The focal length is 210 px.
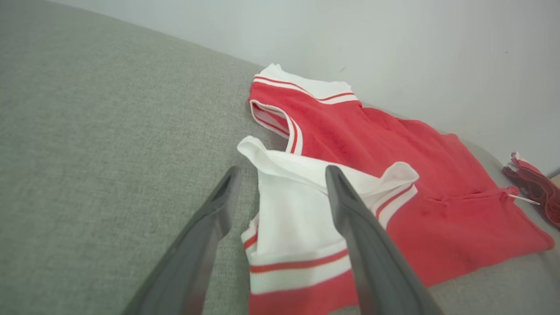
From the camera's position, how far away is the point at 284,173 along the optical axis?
153mm

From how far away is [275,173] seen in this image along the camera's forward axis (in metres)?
0.15

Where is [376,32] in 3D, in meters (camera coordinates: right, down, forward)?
(0.209, -0.294, 0.453)

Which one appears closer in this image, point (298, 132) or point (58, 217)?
point (58, 217)

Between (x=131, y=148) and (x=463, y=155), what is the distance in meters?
0.46

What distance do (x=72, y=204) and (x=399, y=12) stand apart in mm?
592

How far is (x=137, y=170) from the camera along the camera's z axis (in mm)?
136

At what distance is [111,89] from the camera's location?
173 millimetres

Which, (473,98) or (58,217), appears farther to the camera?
(473,98)

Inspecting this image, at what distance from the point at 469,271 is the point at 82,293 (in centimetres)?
29.0

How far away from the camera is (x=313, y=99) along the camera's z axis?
0.26 m

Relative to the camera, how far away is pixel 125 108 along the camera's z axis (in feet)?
0.54

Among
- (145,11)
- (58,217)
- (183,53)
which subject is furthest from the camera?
(145,11)

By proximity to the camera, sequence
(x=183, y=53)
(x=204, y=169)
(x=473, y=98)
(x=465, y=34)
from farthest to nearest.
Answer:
1. (x=473, y=98)
2. (x=465, y=34)
3. (x=183, y=53)
4. (x=204, y=169)

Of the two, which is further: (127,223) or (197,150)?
(197,150)

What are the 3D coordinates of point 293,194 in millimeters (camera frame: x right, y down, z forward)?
(10, 20, 154)

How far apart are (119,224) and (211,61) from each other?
0.23m

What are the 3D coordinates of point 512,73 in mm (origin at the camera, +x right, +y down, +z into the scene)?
(638, -256, 542)

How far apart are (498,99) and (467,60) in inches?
8.36

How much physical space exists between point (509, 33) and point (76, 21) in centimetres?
84.0

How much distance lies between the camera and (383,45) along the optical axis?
474 millimetres

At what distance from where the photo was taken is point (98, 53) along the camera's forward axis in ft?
0.66

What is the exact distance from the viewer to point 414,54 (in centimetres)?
49.3
